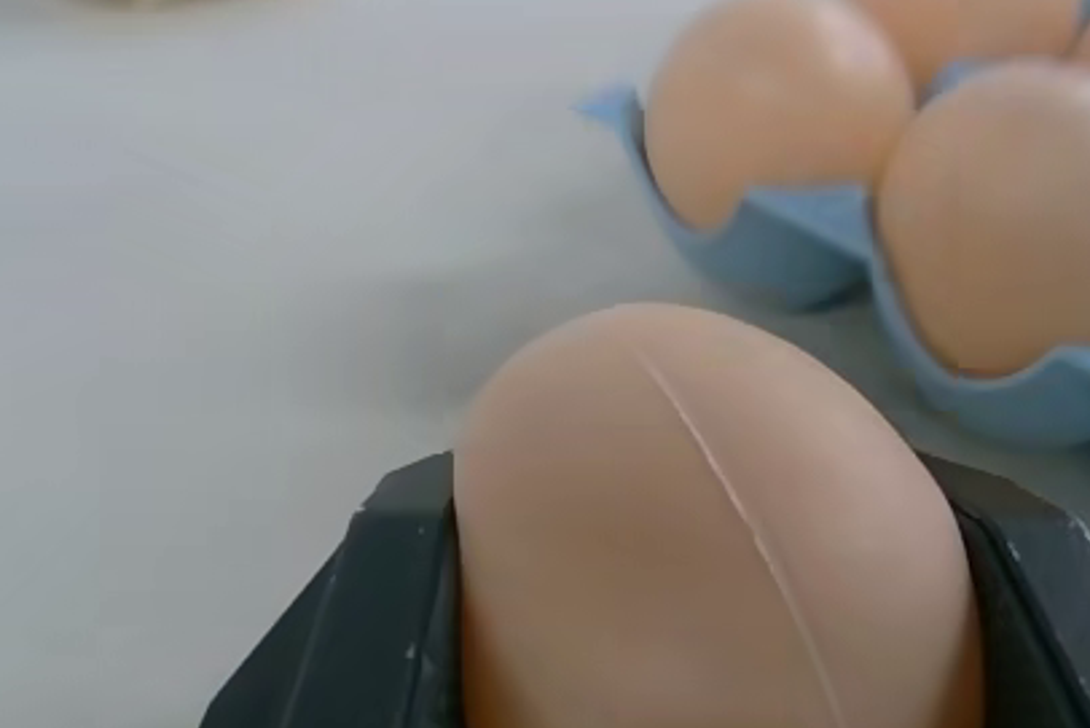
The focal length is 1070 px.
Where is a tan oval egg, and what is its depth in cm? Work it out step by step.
Location: (726, 686)
Edges: (465, 631), (971, 605)
Span in the image = sqrt((971 - 465)^2 + (631 - 605)^2) = 507 px
True span: about 3.5 cm
Distance = focal length * true span / span in the image = 1070 * 3.5 / 507 = 7.4 cm
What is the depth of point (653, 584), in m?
0.070
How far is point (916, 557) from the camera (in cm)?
7.2
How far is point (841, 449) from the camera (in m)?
0.075
